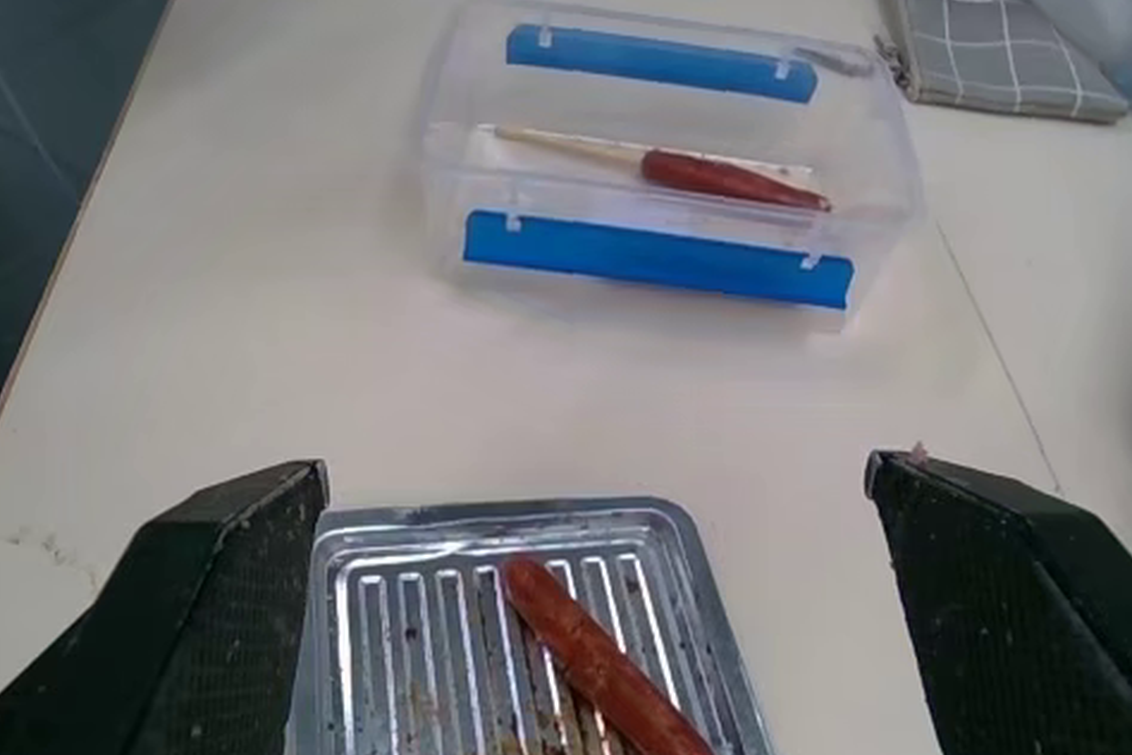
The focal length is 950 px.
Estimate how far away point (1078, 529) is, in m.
0.073
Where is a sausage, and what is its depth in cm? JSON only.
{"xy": [598, 670], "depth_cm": 28.1}
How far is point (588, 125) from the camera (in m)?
0.489
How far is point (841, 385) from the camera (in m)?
0.396
